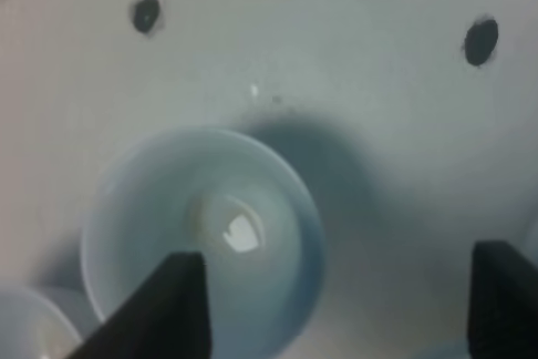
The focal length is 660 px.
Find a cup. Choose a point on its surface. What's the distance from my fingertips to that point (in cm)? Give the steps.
Where the fingertips would meet: at (332, 281), depth ≈ 12.0 cm
Cup: at (208, 191), depth ≈ 18.1 cm
Forward = object depth - fingertip depth = 18.1 - 12.0 = 6.1 cm
Right of the fingertips ≈ -3.1 cm
Down from the fingertips ≈ -0.9 cm
Total distance = √(forward² + right² + down²) = √(6.1² + (-3.1)² + (-0.9)²) = 6.9 cm
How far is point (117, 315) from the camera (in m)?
0.094
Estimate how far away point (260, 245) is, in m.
0.182
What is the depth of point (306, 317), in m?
0.148
